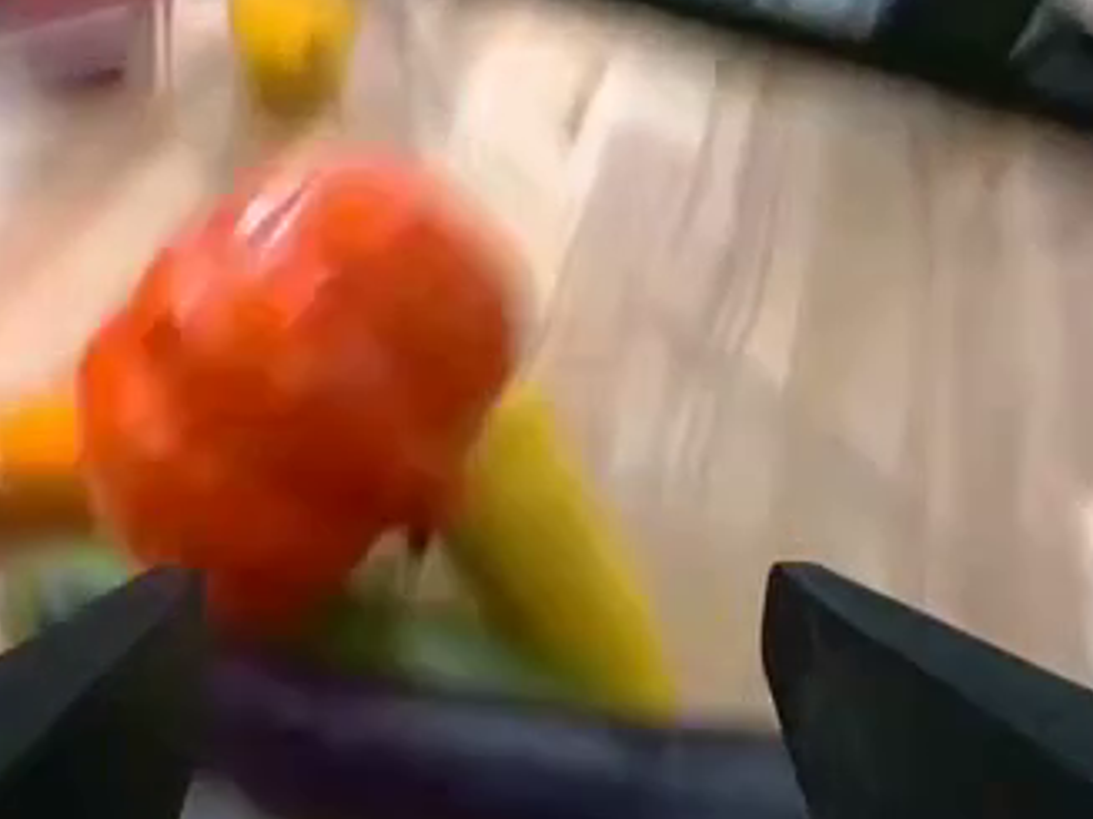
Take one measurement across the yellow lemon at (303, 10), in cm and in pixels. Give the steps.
Physical size ≈ 4.3 cm
Opposite edges: (232, 10), (355, 10)
Size in pixels = 355 − 232 = 123 px
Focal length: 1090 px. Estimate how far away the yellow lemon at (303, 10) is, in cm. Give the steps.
Depth = focal length × physical size / size in pixels = 1090 × 4.3 / 123 = 38.1 cm
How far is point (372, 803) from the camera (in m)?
0.15
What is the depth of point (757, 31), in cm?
45.6
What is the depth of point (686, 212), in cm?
38.3
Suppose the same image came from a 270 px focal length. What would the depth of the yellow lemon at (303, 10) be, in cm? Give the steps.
Depth = focal length × physical size / size in pixels = 270 × 4.3 / 123 = 9.4 cm
